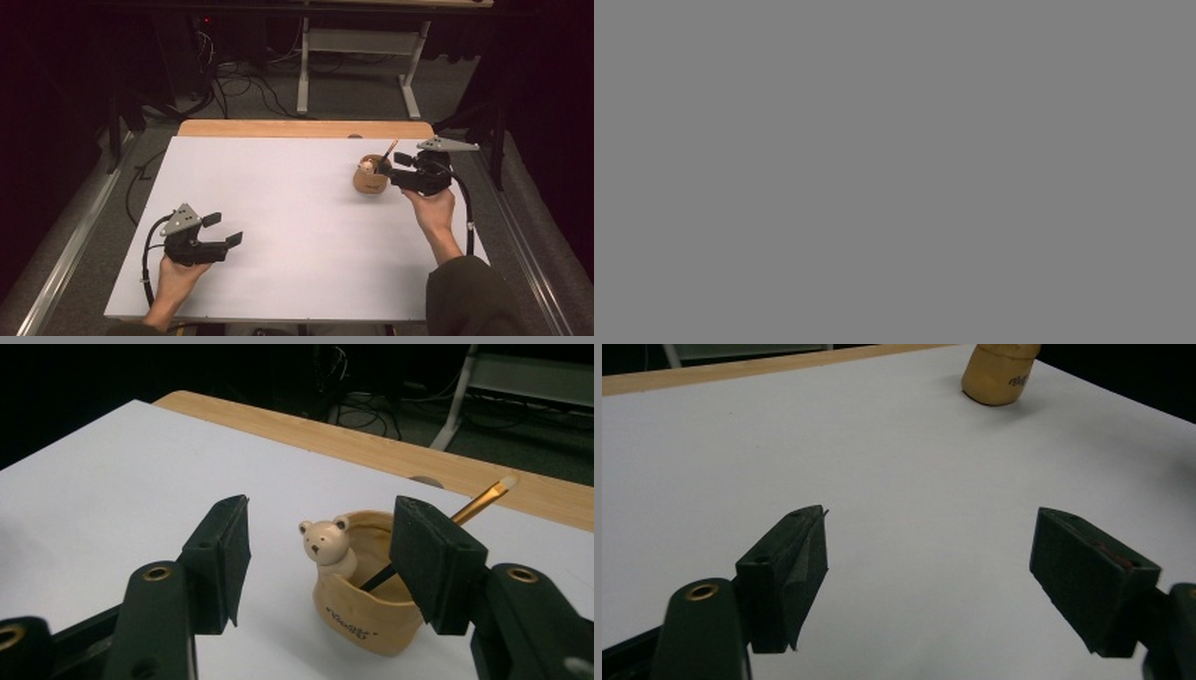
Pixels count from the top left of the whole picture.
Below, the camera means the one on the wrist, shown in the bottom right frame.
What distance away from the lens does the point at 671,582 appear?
6.72 inches

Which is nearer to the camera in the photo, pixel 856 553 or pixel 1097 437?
pixel 856 553

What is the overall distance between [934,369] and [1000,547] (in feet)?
1.116

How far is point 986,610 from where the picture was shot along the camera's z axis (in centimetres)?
18.6

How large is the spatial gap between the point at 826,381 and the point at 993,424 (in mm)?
213

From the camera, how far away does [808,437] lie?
290 millimetres

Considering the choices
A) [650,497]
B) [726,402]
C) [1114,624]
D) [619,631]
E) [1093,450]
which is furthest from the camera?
[1093,450]

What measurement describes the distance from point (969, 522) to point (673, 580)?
198 mm

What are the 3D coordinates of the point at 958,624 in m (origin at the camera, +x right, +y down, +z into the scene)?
(0.035, 0.066, 0.177)

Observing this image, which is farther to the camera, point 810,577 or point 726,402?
point 726,402

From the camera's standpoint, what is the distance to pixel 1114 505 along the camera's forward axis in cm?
28.1

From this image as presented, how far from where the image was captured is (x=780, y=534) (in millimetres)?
76

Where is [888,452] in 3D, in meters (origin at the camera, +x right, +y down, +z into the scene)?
(-0.010, -0.057, 0.291)

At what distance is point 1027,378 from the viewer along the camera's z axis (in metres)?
0.384

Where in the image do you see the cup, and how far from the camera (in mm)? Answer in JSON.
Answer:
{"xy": [1000, 372], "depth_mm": 361}

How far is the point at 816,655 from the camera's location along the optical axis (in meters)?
0.154

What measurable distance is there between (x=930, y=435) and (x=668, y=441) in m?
0.239

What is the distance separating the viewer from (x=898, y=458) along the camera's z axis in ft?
0.937
